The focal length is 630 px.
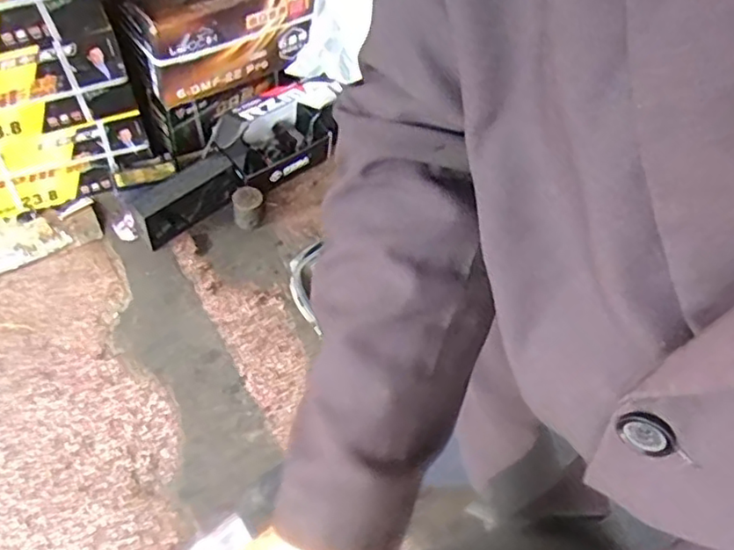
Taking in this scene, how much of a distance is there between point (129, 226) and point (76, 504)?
0.632 metres

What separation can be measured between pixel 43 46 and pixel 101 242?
467 millimetres

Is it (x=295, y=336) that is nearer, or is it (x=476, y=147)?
(x=476, y=147)

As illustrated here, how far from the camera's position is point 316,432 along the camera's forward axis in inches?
12.78

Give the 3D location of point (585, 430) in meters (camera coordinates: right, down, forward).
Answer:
(0.086, 0.061, 0.248)

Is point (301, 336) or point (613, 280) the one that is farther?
point (301, 336)

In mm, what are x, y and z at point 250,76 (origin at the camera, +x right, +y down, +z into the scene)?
(-287, -485, 1564)

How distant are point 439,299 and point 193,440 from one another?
1062 mm

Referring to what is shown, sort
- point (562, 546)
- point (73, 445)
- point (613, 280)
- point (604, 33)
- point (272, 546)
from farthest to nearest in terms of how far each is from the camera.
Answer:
1. point (73, 445)
2. point (562, 546)
3. point (272, 546)
4. point (613, 280)
5. point (604, 33)

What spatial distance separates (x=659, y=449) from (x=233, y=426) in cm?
114.9

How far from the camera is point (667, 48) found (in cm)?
16.2

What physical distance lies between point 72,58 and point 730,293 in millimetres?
1373

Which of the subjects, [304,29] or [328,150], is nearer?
[304,29]

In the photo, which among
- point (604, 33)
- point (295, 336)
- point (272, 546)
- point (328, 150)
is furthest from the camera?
point (328, 150)

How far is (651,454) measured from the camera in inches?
8.92

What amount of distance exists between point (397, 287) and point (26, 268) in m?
1.387

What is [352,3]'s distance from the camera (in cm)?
154.3

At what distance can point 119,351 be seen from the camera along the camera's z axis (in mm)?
1341

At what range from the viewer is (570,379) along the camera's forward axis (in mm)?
248

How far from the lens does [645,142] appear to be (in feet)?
0.574

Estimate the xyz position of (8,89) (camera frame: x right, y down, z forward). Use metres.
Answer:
(-0.726, -0.375, 1.285)

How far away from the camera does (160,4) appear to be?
137.7 centimetres

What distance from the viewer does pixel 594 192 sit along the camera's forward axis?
19.6 cm
